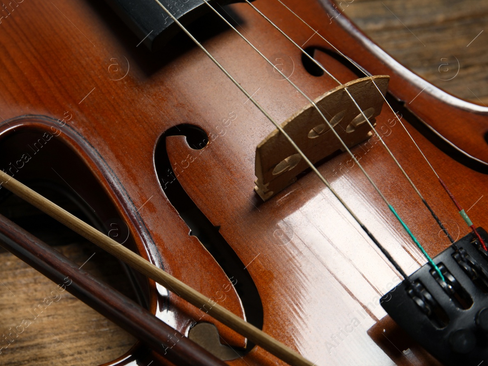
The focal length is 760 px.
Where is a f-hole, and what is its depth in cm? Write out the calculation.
Location: (206, 225)
Endpoints: (162, 134), (253, 346)
Size in the image = sqrt((253 - 162)**2 + (346 - 134)**2) = 231 px
Actual size ~ 5.8 cm
Distance from the camera = focal length * actual size / size in the image = 760 * 5.8 / 231 = 19.1 cm
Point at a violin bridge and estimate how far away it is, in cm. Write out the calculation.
Location: (318, 132)
Endpoints: (255, 180), (389, 78)
Size in the image = sqrt((389 - 255)**2 + (180 - 78)**2) = 168 px
Actual size ~ 4.1 cm
Distance from the camera = focal length * actual size / size in the image = 760 * 4.1 / 168 = 18.5 cm
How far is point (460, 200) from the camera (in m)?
0.191
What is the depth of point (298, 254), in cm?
18.2
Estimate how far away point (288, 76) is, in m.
0.211
